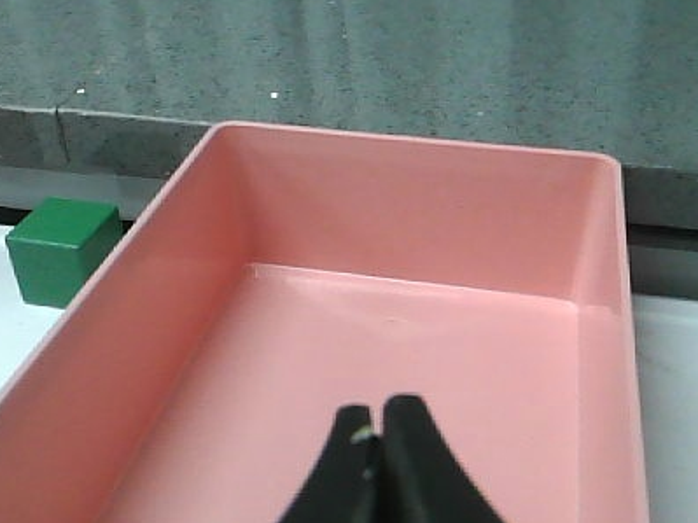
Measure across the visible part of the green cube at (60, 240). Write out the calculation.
True size ≈ 6.5 cm
Edges: (21, 289), (90, 204)
Size in pixels = sqrt((90 - 21)^2 + (289 - 204)^2) = 109 px
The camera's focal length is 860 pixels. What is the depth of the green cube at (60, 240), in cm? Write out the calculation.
Distance from the camera = focal length * true size / size in pixels = 860 * 6.5 / 109 = 51.3 cm
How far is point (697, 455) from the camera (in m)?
0.44
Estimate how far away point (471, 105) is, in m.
0.57
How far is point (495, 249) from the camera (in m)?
0.53
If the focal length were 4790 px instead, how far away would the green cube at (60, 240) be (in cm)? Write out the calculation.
Distance from the camera = focal length * true size / size in pixels = 4790 * 6.5 / 109 = 285.6 cm
